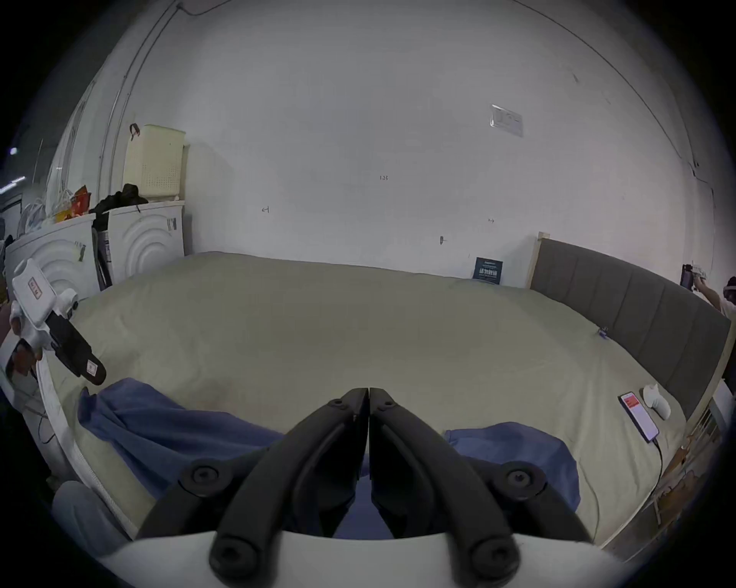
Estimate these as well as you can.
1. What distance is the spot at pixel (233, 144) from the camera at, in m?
about 0.941 m
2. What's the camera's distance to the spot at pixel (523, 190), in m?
about 0.939 m
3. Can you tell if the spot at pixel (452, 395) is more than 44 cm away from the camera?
no
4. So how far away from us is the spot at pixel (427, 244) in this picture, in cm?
about 109.3 cm
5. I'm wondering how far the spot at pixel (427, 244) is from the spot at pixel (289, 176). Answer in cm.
about 82.1 cm
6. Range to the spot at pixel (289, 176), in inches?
about 39.9 in
